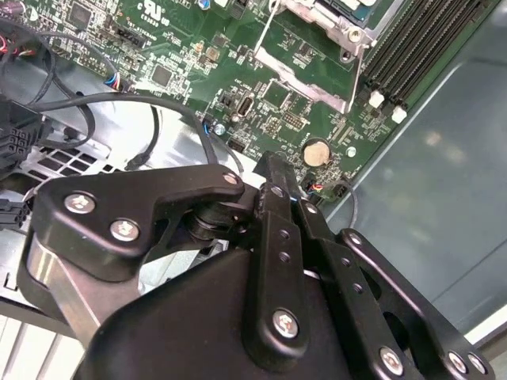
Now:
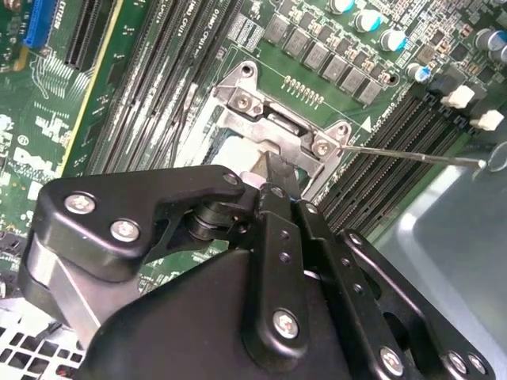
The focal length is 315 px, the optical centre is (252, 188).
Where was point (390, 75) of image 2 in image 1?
out of view
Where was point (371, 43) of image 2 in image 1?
out of view
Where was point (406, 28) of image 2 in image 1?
out of view
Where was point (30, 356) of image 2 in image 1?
hidden
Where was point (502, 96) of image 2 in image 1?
out of view
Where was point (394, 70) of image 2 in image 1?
out of view
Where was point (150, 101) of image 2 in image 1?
out of view
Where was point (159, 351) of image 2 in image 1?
on the gripper
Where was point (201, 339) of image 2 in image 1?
on the gripper
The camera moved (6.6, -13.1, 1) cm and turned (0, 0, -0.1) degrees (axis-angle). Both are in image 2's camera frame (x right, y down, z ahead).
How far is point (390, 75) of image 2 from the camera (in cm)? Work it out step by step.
In image 1: out of view, so can't triangulate
Depth ≈ 15.0 cm
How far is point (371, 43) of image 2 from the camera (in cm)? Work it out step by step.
In image 1: out of view, so can't triangulate
Depth ≈ 14.3 cm
